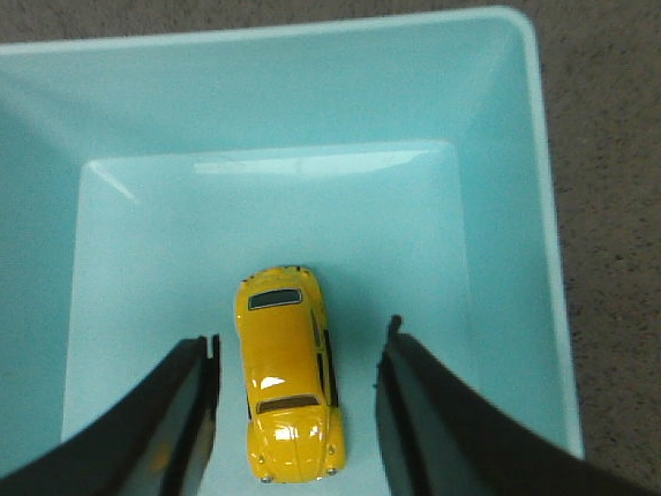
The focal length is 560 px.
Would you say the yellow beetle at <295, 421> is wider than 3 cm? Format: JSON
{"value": true}
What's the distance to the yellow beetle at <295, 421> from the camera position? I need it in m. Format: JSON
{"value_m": 0.260}
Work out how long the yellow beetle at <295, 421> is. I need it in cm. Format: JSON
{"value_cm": 10.4}
